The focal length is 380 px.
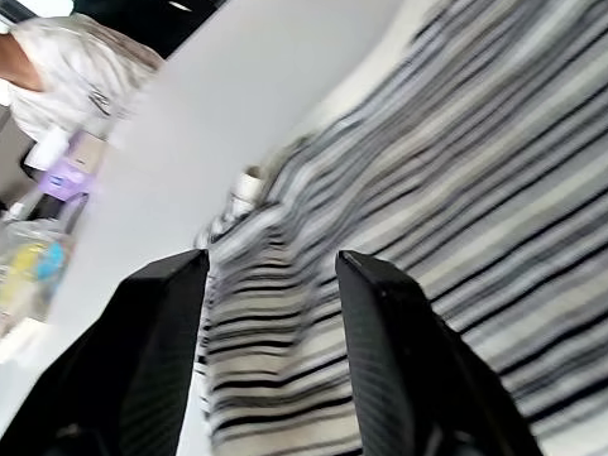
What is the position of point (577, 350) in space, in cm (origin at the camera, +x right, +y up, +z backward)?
(8.7, -3.9, -12.5)

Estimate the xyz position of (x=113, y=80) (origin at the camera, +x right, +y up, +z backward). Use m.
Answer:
(-0.440, 0.340, -0.877)

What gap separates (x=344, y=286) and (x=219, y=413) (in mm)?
135

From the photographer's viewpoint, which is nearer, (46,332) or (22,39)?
(46,332)

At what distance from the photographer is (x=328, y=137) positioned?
10.71 inches

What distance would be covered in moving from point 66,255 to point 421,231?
55.5 centimetres

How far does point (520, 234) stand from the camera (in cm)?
15.4

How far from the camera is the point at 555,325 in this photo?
13.1cm

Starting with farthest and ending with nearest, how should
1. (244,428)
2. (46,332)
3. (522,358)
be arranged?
(46,332), (244,428), (522,358)

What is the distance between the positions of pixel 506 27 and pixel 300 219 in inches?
6.05

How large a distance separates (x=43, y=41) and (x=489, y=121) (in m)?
0.999

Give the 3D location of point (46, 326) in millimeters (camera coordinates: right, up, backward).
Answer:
(-340, -130, -483)

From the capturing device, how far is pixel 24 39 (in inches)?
33.19

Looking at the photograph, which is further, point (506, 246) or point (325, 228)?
point (325, 228)

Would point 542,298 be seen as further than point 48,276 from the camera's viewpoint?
No

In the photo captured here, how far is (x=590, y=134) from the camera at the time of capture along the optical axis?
0.158 metres

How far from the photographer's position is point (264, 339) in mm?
209

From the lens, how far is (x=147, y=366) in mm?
60

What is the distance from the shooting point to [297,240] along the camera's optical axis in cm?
23.9

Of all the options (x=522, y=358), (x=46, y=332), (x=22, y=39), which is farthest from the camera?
(x=22, y=39)

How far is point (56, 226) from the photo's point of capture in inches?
24.84

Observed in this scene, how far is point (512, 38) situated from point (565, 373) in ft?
0.555

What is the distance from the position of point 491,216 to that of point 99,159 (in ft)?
2.478
